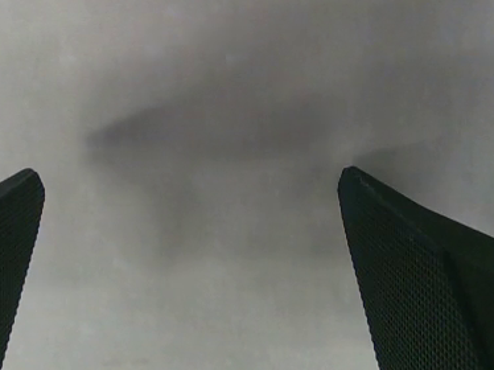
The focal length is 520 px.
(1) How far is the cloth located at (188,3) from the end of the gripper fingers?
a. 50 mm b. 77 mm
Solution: a
